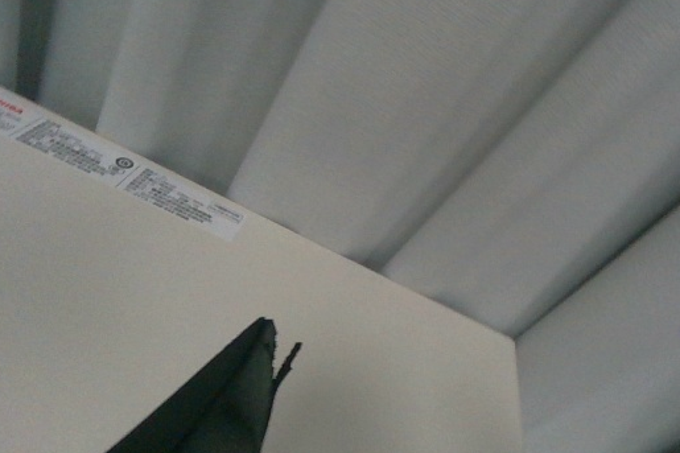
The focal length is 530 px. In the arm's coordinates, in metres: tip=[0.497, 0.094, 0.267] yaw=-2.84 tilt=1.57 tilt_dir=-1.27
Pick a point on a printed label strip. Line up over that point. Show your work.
Printed label strip: pixel (127, 177)
Where the gripper would land: below the picture
Offset right in the picture ~ -0.111 m
Offset up in the picture ~ 0.163 m
Picture right, in the arm's axes = (cos(yaw), sin(yaw)) = (cos(-2.84), sin(-2.84)) = (-0.955, -0.297)
Picture up, in the arm's axes = (-sin(yaw), cos(yaw)) = (0.297, -0.955)
Move = offset right * picture right + offset up * picture up = -0.111 * (-0.955, -0.297) + 0.163 * (0.297, -0.955) = (0.154, -0.123) m
Target = tip + move = (0.497, 0.094) + (0.154, -0.123) = (0.651, -0.029) m
Length of the move = sqrt(0.154**2 + (-0.123)**2) = 0.197 m
Lined up before moving (within 0.02 m)? 0.197 >= 0.02, so no
